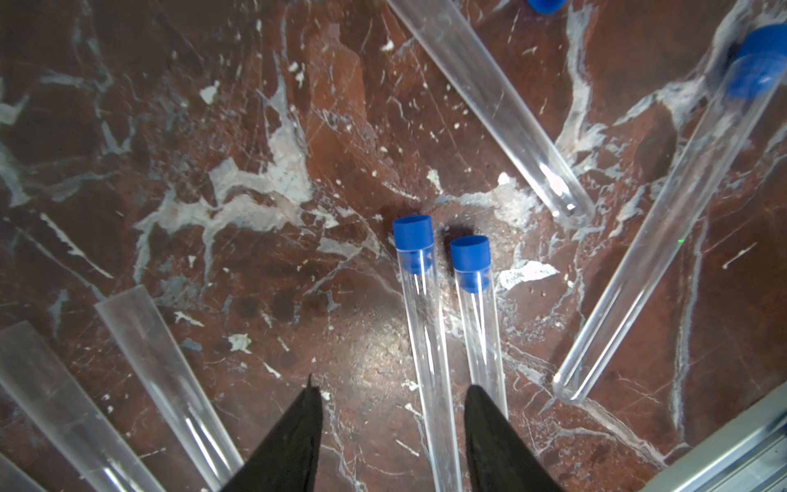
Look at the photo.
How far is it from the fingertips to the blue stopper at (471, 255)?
Approx. 5.7 centimetres

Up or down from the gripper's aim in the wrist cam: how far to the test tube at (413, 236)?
Up by 4.4 centimetres

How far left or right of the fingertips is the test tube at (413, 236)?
Right by 0.8 centimetres

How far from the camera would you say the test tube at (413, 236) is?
Approx. 10.4 centimetres

